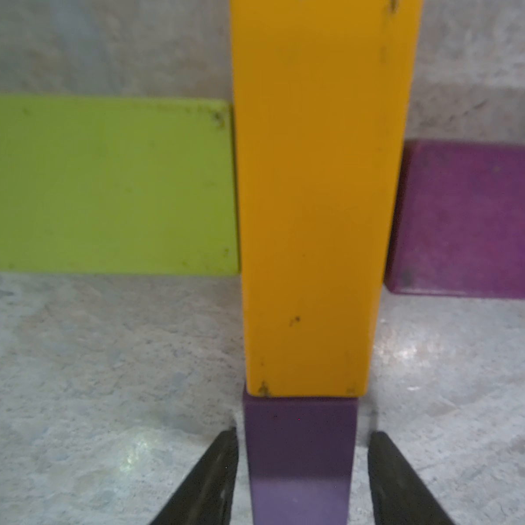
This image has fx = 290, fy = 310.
Right or left: which way to slide the gripper toward the lime-green block located at (72,185)?
Answer:
Left.
depth of the lime-green block located at (72,185)
Answer:
5.2 cm.
What left-right shift would put the TCP in line with the short purple block located at (300,455)?
Answer:
0.1 cm to the left.
From the wrist camera view, how far is the long amber-yellow block located at (318,204) from the fingertips?
Answer:
7.5 cm.
